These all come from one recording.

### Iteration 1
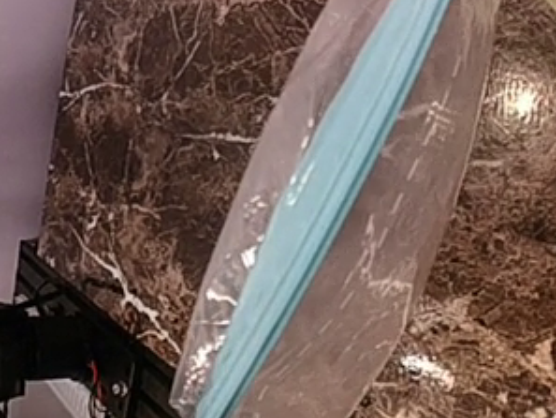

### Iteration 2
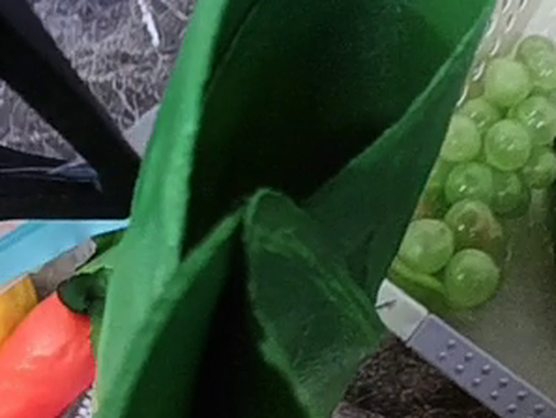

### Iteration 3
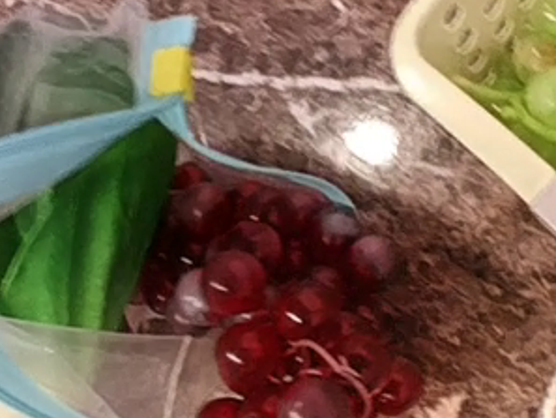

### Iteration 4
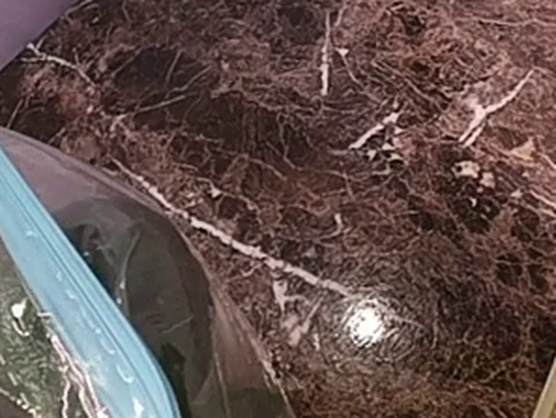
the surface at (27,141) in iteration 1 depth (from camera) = 71.8 cm
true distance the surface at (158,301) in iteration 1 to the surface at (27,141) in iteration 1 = 32.2 cm
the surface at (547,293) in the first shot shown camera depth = 28.1 cm
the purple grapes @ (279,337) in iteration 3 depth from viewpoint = 19.2 cm
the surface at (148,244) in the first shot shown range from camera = 53.1 cm
